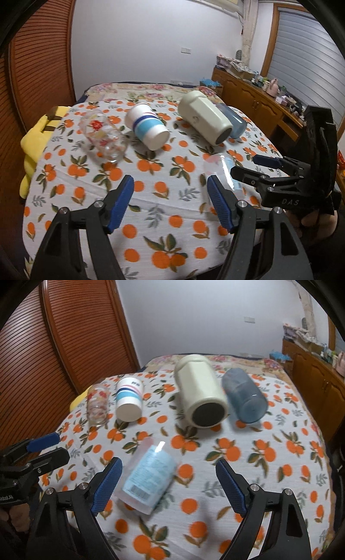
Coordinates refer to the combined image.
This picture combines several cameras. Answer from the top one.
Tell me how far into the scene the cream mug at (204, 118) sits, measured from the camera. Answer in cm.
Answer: approximately 28.4 centimetres
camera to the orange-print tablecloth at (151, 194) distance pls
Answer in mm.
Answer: approximately 196 millimetres
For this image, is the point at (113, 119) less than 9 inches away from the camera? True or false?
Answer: false
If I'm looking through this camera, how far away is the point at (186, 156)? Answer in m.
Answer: approximately 0.270 metres
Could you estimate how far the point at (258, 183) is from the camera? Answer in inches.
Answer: approximately 4.7 inches
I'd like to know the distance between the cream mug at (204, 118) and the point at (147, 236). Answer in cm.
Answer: approximately 25.2 centimetres
